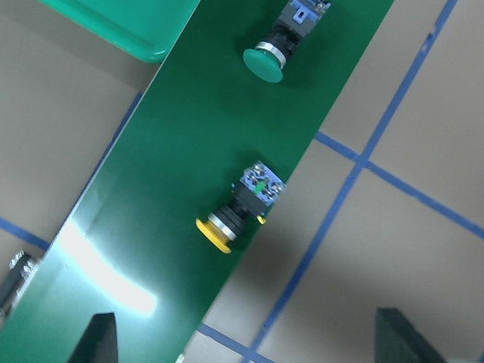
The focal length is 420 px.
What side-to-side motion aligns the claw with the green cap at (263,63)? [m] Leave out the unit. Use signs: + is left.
-0.030
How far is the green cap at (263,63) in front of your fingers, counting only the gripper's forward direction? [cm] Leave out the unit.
20.3
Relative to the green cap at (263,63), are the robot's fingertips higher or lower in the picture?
lower
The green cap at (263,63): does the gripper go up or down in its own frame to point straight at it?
up
